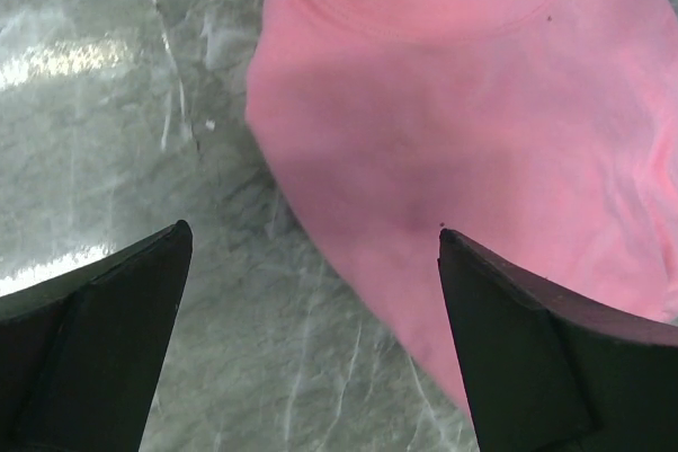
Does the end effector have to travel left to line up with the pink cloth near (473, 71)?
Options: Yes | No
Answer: No
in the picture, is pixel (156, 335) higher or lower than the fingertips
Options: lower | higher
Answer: lower
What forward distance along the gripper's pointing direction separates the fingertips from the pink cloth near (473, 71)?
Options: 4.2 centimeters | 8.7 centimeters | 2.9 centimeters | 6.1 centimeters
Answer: 8.7 centimeters
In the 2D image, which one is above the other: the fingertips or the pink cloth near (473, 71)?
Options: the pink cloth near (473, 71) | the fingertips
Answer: the pink cloth near (473, 71)
